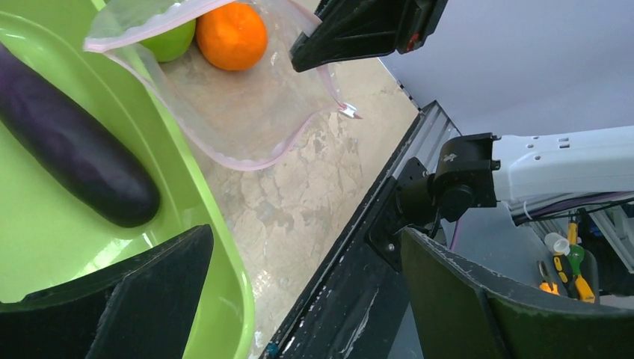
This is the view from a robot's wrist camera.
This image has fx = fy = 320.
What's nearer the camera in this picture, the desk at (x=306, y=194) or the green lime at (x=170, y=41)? the green lime
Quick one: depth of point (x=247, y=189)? 35 cm
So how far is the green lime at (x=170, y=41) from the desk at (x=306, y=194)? 21 cm
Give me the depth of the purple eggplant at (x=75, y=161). 22 cm
